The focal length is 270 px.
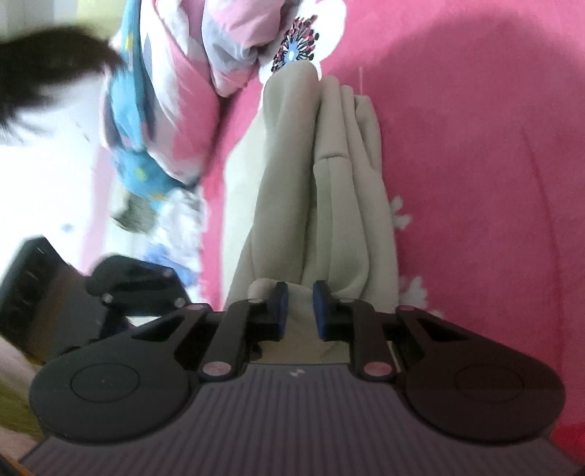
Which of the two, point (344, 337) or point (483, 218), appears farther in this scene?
point (483, 218)

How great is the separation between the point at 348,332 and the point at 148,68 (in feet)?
1.984

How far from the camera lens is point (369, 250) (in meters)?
0.138

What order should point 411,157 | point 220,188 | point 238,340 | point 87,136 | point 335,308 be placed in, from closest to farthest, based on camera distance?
1. point 238,340
2. point 335,308
3. point 411,157
4. point 220,188
5. point 87,136

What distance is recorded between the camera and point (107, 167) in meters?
1.337

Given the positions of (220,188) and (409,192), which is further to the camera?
(220,188)

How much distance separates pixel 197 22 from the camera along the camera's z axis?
1.207ft

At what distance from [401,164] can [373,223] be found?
0.215 ft

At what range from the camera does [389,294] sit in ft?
0.428

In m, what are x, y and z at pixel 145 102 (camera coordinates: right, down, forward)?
(-0.331, -0.283, 0.477)

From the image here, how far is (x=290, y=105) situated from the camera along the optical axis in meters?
0.147

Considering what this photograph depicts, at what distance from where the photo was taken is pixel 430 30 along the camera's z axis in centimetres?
14.4

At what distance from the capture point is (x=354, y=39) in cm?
22.3

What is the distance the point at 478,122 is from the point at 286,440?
0.563 feet

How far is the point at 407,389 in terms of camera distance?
48 mm

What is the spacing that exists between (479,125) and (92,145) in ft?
6.294

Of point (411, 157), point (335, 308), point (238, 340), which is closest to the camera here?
point (238, 340)

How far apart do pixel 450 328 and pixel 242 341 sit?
2.49 inches

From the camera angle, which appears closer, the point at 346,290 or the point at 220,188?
the point at 346,290

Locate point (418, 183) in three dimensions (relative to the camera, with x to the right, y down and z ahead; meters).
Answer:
(0.080, -0.032, 0.164)

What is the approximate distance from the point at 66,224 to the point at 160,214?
0.995 metres

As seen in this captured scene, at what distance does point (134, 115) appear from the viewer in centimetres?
47.7

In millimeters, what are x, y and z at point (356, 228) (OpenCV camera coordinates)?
(30, -2, 133)
